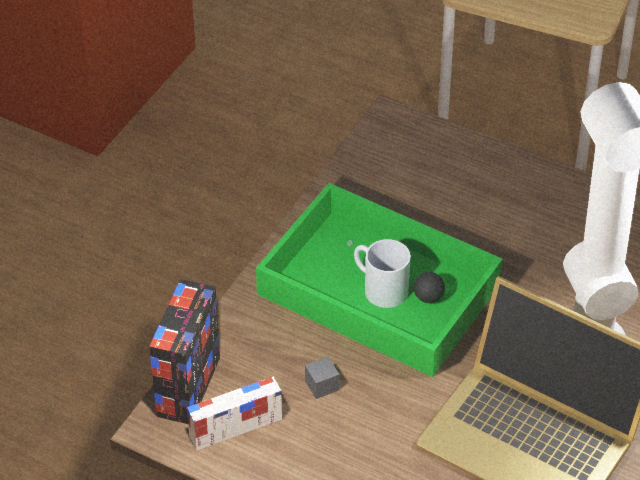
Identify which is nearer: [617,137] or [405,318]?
[617,137]

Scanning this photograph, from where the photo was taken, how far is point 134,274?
15.467 feet

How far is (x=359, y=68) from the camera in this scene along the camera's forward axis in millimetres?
5221

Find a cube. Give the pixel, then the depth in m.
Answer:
(322, 377), 3.425 m

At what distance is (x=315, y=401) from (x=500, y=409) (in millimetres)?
331

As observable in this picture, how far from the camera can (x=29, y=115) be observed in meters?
5.019

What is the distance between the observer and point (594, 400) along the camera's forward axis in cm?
337.7

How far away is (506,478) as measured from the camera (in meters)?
3.318

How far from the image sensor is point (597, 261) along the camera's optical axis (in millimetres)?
3297

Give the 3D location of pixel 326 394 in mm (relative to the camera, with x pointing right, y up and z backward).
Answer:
(12, -278, -3455)

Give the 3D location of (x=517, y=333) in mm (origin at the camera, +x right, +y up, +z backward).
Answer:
(351, -166, -3408)

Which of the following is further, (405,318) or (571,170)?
(571,170)

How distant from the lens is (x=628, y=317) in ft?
11.745

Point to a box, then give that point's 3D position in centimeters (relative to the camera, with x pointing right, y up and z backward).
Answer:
[185,350], at (-22.9, -18.8, -327.0)

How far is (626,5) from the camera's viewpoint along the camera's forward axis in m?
4.704

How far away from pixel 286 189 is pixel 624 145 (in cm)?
193.9

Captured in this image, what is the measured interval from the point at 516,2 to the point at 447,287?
1.289 metres

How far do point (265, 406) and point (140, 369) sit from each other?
1187mm
